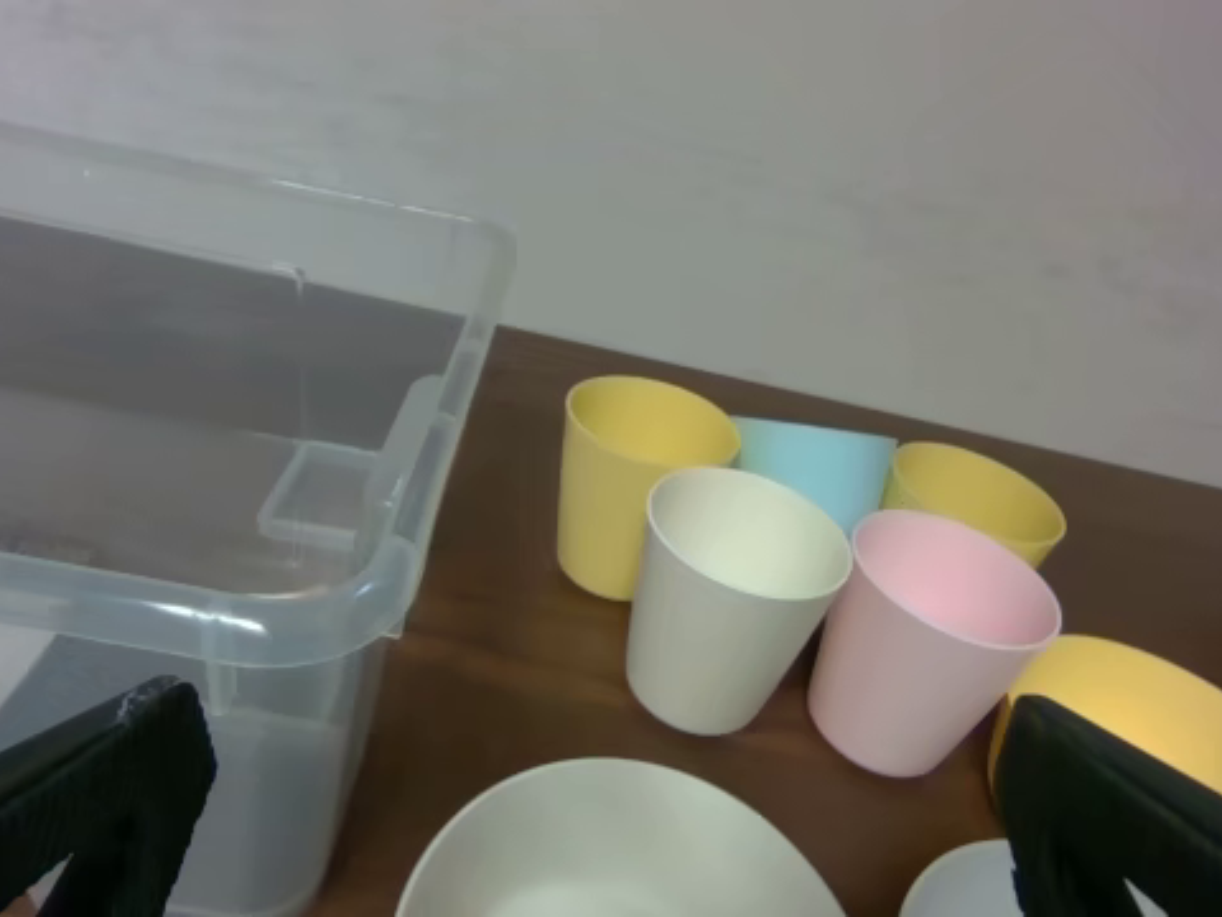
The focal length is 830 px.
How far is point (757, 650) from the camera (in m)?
0.285
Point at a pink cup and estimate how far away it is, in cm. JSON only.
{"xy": [917, 645], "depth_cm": 27.9}
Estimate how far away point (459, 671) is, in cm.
32.2
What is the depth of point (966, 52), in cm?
47.3
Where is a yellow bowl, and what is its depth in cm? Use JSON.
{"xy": [1134, 691], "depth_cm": 34.2}
